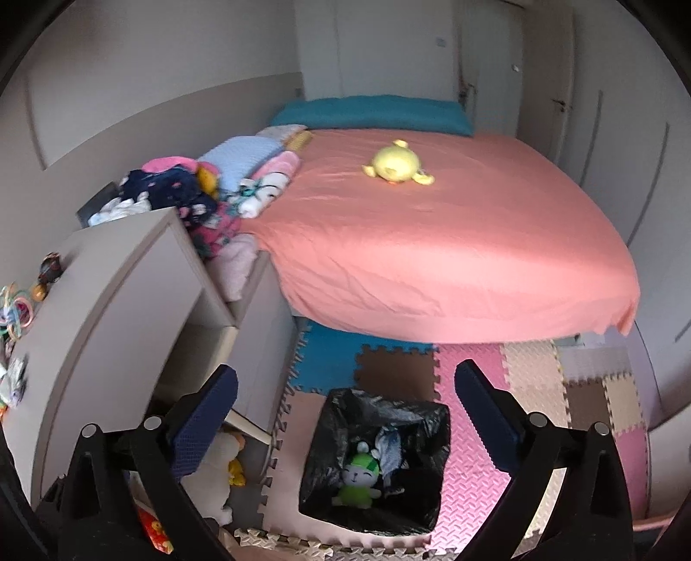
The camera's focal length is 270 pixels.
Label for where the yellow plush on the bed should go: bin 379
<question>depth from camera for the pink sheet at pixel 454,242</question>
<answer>Along the camera's viewing axis, the pink sheet at pixel 454,242 is 698 millimeters out.</answer>
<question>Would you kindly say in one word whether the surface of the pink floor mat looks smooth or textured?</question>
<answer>Textured</answer>
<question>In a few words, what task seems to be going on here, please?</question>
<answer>Collecting plush toys</answer>
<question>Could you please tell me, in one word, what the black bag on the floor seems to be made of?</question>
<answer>Plastic</answer>
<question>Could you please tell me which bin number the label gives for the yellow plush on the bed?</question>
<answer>The label gives bin 379.</answer>
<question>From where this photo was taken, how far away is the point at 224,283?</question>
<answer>The point at 224,283 is at a depth of 630 millimeters.</answer>
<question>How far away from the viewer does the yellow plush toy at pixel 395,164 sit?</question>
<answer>The yellow plush toy at pixel 395,164 has a depth from the camera of 872 millimeters.</answer>
